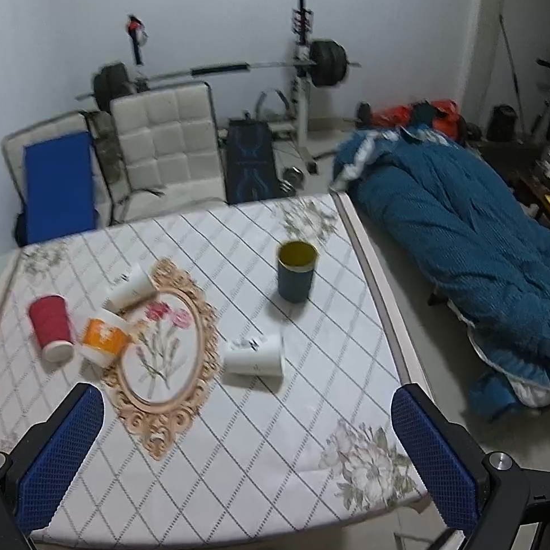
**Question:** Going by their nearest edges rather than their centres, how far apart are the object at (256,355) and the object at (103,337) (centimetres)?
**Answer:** Approximately 17.4 cm.

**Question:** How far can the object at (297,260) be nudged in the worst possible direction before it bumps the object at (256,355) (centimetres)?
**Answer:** Approximately 10.6 cm.

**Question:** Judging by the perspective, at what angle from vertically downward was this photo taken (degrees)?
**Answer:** Approximately 39°.

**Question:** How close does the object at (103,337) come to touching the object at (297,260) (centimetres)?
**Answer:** Approximately 27.4 cm.

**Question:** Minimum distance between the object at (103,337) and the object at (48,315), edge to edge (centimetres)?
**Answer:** Approximately 3.6 cm.

